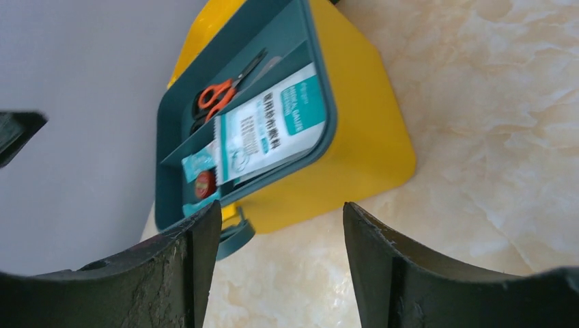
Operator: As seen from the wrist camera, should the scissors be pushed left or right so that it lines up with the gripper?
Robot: right
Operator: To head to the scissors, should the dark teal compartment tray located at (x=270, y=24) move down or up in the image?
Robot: down
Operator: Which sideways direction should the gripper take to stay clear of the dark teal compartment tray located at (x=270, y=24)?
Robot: right
